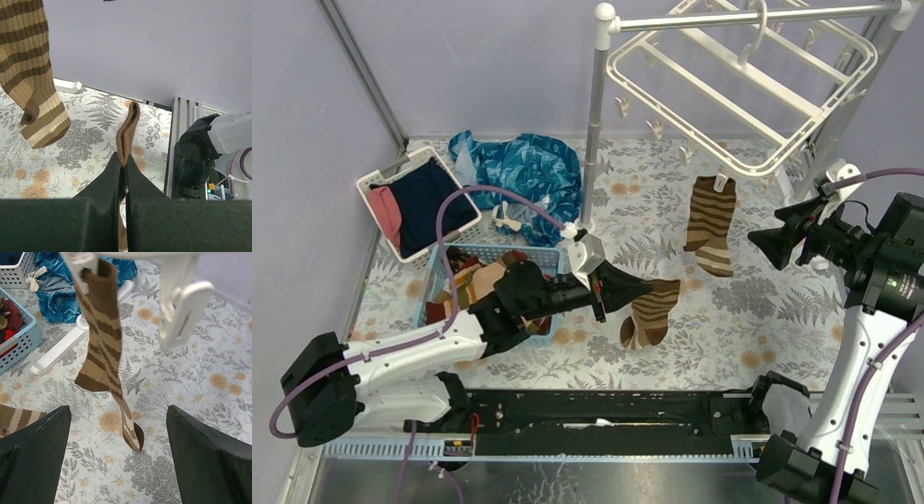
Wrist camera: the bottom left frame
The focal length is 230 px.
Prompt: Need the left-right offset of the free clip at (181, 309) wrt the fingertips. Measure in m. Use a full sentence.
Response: Measured sideways from the fingers, the position of the free clip at (181, 309) is 0.03 m right.

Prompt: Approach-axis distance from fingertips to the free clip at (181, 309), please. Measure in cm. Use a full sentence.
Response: Ignoring sideways offset, the free clip at (181, 309) is ahead of the fingertips along the tool axis by 1 cm.

